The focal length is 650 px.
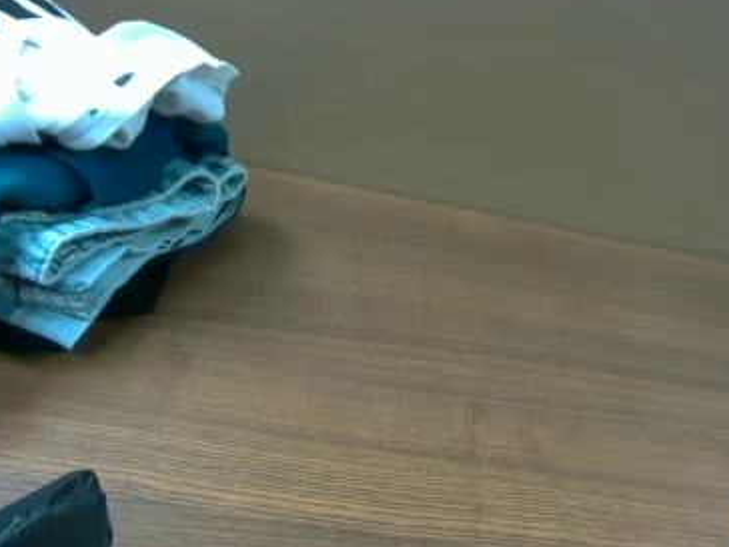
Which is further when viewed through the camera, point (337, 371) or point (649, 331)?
point (649, 331)

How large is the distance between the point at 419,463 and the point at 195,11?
16.47 inches

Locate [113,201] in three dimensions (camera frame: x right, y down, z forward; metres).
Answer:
(-0.134, -0.039, 0.364)

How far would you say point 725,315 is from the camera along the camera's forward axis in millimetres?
536

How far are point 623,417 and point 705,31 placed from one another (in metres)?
0.346

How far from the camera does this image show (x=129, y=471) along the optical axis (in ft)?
0.989

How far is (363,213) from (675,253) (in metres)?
0.323

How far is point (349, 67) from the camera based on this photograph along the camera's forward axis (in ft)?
1.855

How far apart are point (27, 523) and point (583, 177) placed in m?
0.589

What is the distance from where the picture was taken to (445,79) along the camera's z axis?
1.848ft

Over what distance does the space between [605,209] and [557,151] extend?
3.20 inches

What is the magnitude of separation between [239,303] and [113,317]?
0.074m

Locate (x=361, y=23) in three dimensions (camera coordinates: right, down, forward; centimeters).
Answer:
(-0.1, -20.9, 54.5)

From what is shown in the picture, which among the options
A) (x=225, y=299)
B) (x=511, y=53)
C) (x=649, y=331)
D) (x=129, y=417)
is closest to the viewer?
(x=129, y=417)

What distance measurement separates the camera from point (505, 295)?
498 mm

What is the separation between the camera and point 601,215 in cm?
62.2

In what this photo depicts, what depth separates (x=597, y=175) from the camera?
0.600 m

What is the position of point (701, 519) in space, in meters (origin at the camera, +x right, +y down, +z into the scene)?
(0.180, 0.132, 0.330)

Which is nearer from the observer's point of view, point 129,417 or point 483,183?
point 129,417

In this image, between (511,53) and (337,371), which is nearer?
(337,371)

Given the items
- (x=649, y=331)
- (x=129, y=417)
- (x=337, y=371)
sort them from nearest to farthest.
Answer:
1. (x=129, y=417)
2. (x=337, y=371)
3. (x=649, y=331)

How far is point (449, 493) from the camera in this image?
1.048ft

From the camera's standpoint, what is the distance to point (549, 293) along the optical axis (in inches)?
20.24
